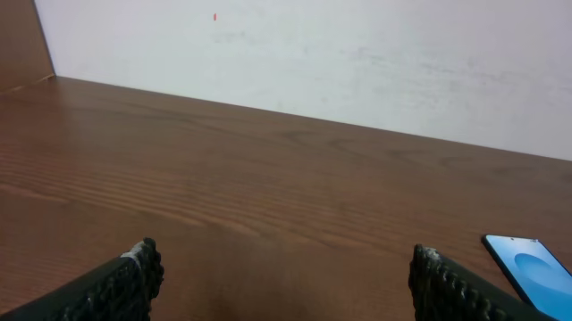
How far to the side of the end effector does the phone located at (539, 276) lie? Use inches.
10.8in to the right
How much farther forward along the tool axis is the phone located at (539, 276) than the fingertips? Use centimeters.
15.6cm
